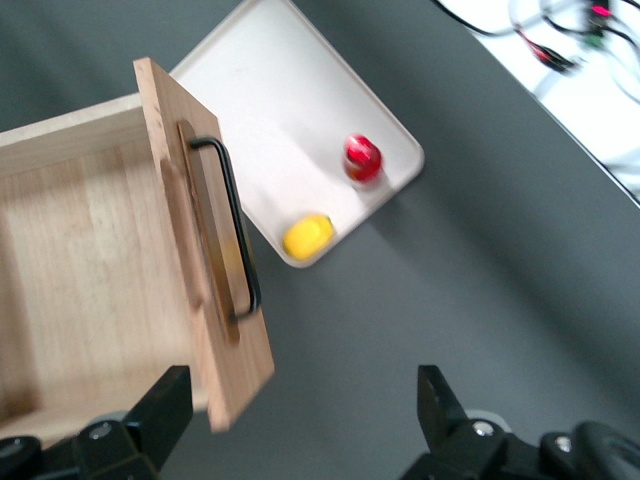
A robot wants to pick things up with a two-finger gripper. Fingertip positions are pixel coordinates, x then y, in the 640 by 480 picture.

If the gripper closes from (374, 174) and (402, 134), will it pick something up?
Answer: No

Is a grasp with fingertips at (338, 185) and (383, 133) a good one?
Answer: Yes

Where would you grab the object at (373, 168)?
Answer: [[335, 166], [390, 158]]

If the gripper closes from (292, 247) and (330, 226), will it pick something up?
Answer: No

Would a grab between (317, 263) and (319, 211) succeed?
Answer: Yes

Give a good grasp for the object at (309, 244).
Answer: [[296, 219], [325, 255]]

